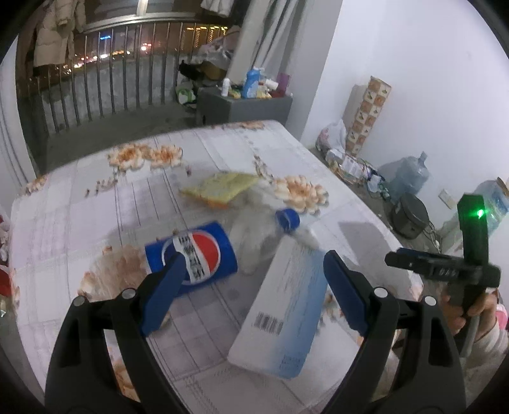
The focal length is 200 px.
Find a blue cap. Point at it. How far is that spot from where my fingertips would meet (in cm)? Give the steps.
Where the fingertips would meet: pixel (255, 253), depth ≈ 13.1 cm
Blue cap: pixel (287, 220), depth ≈ 23.2 cm
Forward = object depth - fingertip depth = 23.2 - 13.1 = 10.1 cm
Right of the fingertips ≈ 3.8 cm
Down from the fingertips ≈ -1.4 cm
Distance = √(forward² + right² + down²) = √(10.1² + 3.8² + (-1.4)²) = 10.9 cm
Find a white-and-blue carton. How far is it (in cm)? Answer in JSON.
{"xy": [286, 306], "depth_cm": 17.4}
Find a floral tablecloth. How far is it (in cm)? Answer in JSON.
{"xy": [95, 197], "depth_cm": 24.8}
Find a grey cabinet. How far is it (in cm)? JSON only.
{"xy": [248, 108], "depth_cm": 102.5}
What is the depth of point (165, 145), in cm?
37.1
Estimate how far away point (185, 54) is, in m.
1.617
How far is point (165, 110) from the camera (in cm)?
171.3
